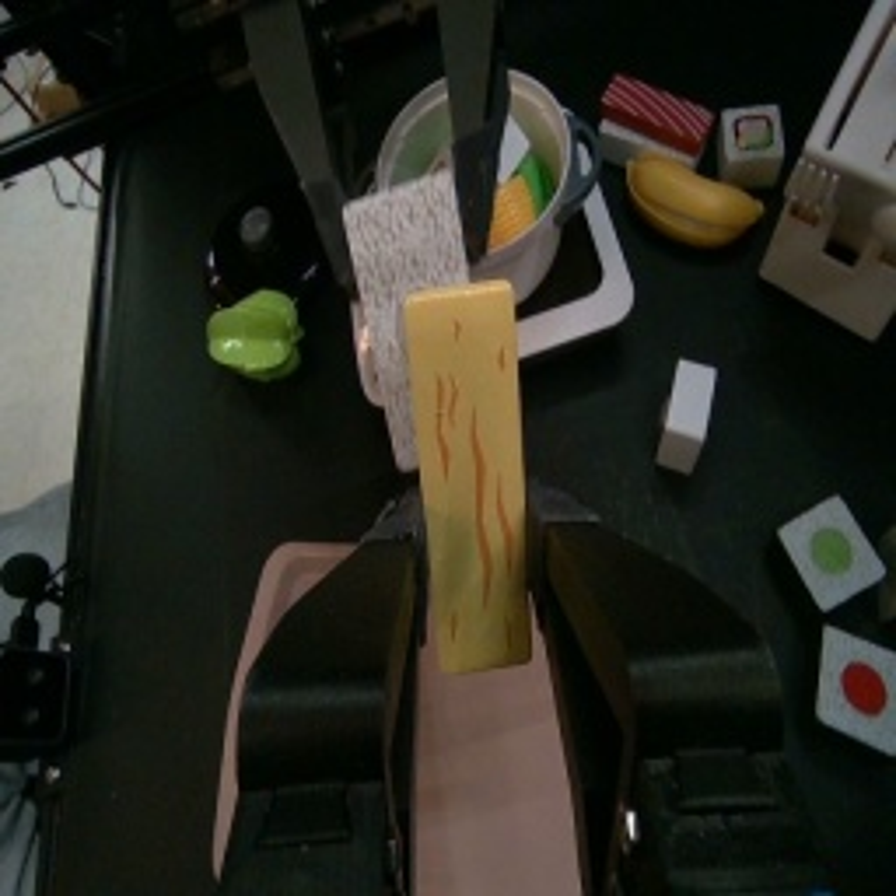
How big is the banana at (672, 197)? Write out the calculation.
Physical size ~ 8.3 cm
Edge pixels: (628, 178), (743, 229)
Size in pixels = sqrt((743 - 628)**2 + (229 - 178)**2) = 126 px
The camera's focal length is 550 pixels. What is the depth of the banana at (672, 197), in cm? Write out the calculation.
Distance from the camera = focal length * physical size / size in pixels = 550 * 8.3 / 126 = 36.2 cm
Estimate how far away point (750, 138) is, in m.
0.387
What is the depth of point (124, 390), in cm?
45.1
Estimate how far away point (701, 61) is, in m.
0.449
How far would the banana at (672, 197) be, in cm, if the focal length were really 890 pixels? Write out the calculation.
Distance from the camera = focal length * physical size / size in pixels = 890 * 8.3 / 126 = 58.6 cm
